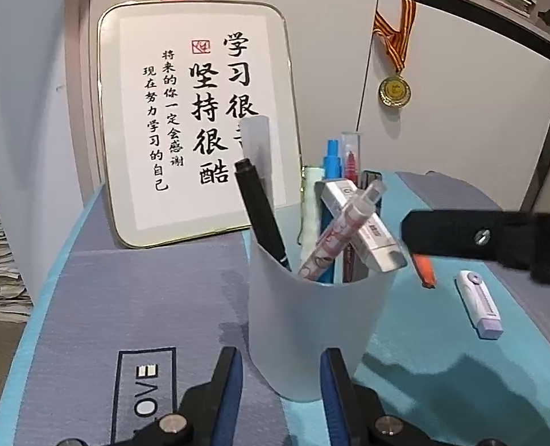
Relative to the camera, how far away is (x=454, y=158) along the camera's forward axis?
719 mm

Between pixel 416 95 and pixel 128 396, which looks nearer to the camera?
pixel 128 396

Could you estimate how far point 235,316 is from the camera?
9.55 inches

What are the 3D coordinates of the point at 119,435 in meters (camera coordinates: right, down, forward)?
(-0.088, 0.114, 0.152)

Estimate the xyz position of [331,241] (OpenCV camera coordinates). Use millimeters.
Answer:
(24, 8, 149)

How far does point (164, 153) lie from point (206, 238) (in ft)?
0.29

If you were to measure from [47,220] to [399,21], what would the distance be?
0.80 meters

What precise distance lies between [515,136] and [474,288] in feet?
2.17

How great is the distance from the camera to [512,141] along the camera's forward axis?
0.70 metres

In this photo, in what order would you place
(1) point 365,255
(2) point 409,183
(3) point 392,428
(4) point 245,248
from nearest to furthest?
(3) point 392,428
(1) point 365,255
(4) point 245,248
(2) point 409,183

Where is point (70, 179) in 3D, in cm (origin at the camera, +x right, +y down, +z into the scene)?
(-39.3, -9.5, 58.8)

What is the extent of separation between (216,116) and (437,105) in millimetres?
535

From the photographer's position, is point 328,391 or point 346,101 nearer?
point 328,391

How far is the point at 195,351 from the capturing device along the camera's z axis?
0.21m

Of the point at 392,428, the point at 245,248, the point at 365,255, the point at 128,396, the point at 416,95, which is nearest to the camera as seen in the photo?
the point at 392,428

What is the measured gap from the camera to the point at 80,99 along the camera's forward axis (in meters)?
0.55

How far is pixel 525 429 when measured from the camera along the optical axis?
15.9 cm

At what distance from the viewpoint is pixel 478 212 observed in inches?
4.18

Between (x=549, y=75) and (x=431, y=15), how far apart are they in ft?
1.23

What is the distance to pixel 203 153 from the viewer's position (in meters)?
0.32

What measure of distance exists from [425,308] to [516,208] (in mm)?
784

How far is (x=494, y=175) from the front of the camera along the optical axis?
0.75 m

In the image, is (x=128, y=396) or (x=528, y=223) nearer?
(x=528, y=223)
